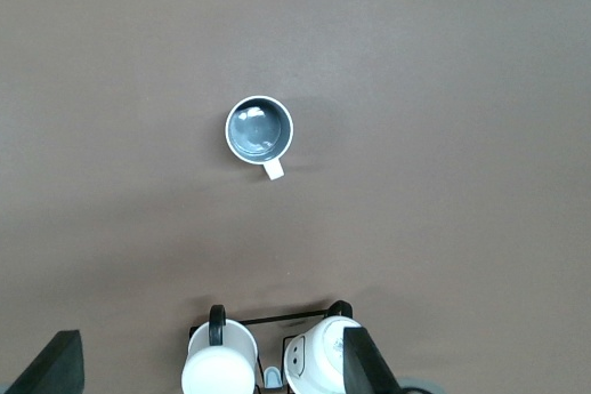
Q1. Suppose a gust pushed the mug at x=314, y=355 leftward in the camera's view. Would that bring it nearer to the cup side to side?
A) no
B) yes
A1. B) yes

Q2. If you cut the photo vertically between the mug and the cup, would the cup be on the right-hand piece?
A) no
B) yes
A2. A) no

